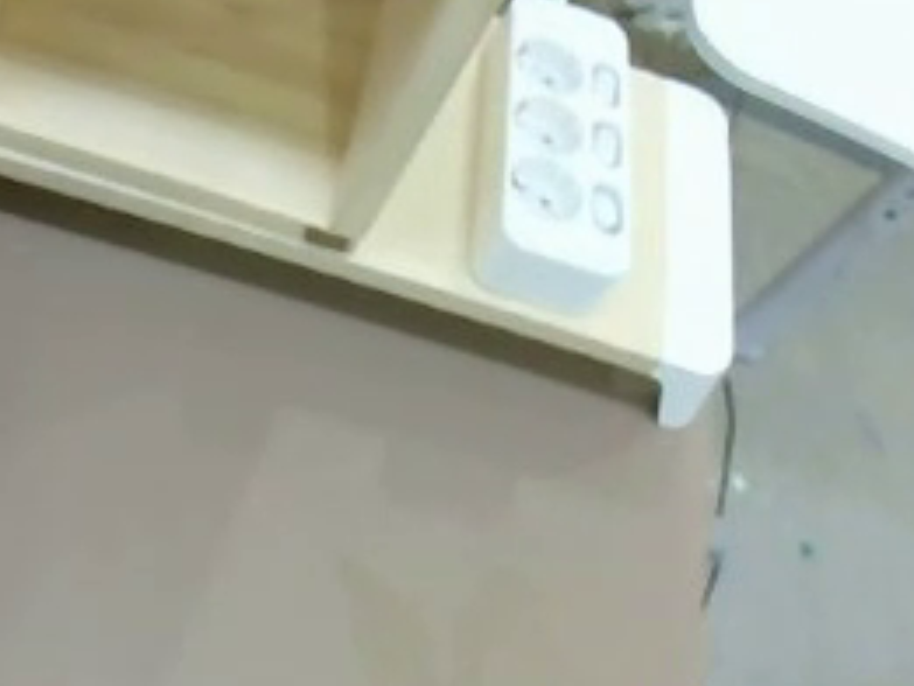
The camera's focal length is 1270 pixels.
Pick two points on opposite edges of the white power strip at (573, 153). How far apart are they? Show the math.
True size ≈ 7.6 cm
Edge pixels: (482, 148), (629, 157)
Apparent size = sqrt((629 - 482)^2 + (157 - 148)^2) = 147 px
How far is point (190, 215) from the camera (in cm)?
58.6
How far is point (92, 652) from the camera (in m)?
0.536
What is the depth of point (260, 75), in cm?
61.0
